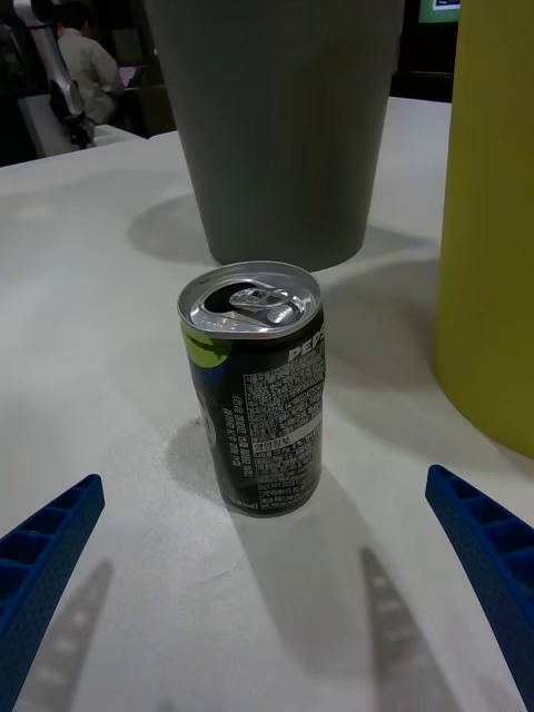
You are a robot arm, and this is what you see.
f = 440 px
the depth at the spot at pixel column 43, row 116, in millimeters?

1948 mm

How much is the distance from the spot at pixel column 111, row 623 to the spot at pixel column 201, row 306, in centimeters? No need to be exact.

13 cm

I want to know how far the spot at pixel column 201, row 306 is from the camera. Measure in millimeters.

154 mm

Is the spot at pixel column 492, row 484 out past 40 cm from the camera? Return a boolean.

false

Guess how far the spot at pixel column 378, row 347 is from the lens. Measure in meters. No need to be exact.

0.29 m

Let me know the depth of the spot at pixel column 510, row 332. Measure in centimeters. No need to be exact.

19 cm

